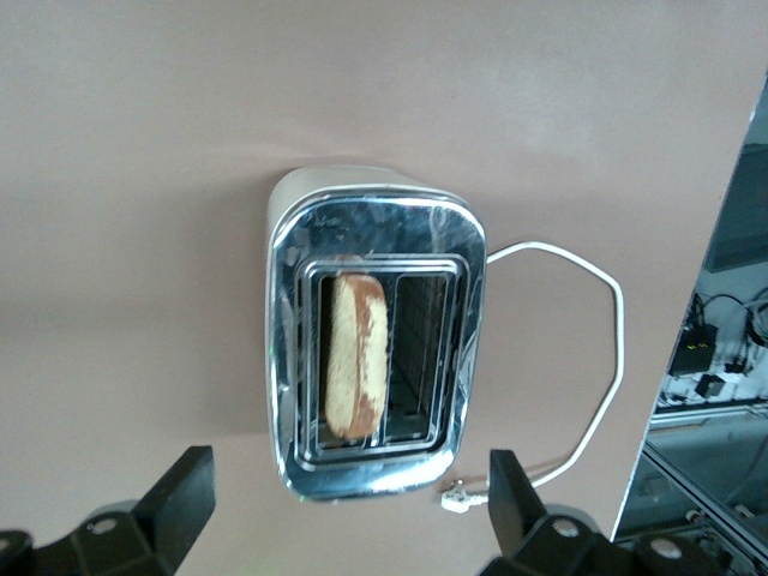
> Is the bread inside 5 cm of the manipulator's finger tips? Reply YES or NO.
NO
